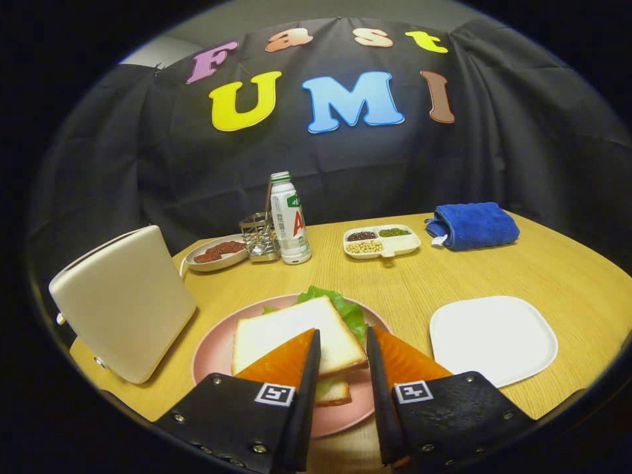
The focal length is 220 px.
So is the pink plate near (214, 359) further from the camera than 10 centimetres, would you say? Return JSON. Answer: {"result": true}
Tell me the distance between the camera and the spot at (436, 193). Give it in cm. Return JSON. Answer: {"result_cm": 69.6}
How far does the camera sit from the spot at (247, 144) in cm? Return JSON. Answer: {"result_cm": 72.9}
